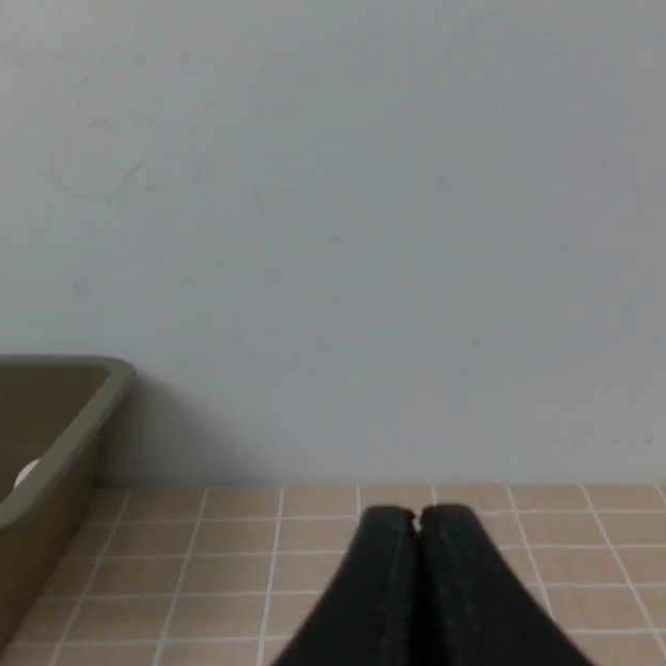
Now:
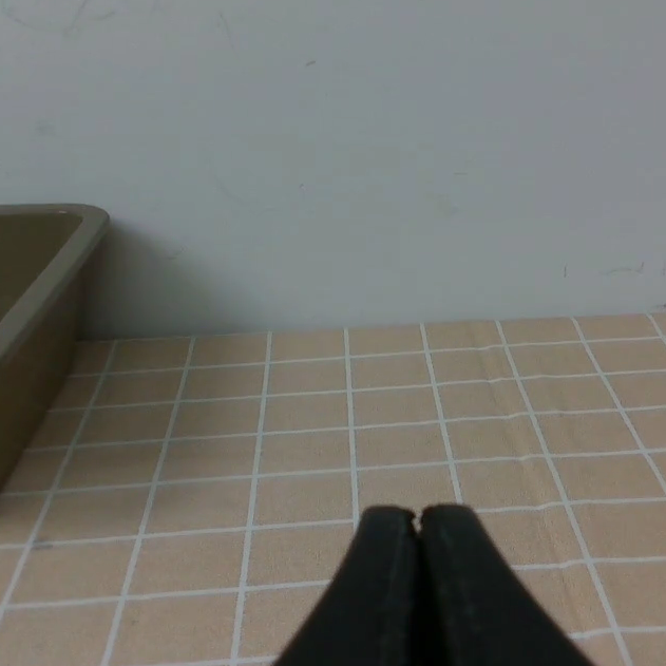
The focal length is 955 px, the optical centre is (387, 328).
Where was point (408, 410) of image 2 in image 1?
hidden
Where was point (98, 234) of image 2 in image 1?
[124, 388]
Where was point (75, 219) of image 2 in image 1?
[103, 372]
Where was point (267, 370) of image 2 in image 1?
[279, 526]
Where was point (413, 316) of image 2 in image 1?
[424, 476]
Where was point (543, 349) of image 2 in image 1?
[552, 517]
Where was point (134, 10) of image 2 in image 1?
[177, 179]
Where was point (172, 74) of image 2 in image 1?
[207, 238]
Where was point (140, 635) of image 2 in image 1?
out of view
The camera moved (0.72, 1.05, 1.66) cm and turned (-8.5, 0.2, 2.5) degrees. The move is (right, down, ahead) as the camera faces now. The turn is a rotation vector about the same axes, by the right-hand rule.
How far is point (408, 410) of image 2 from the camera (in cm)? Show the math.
Match in image 1: hidden, so can't triangulate
Estimated depth ≈ 51.4 cm
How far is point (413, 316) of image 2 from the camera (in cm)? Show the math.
Match in image 1: (424, 476)
Lens distortion: small
Without the rotation = (424, 476) rotated by (8.5, -0.2, -2.5) degrees = (424, 332)
Shift in y = 332 - 316 = 16 px
Pixels from centre = 332 - 328 = 4 px
Depth = (focal length × move down - pixels from centre × move ahead) / shift = (955 × 1.05 - 4 × 1.66) / 16 = (1002.75 - 6.64) / 16 = 996.11 / 16 = 62.3 cm
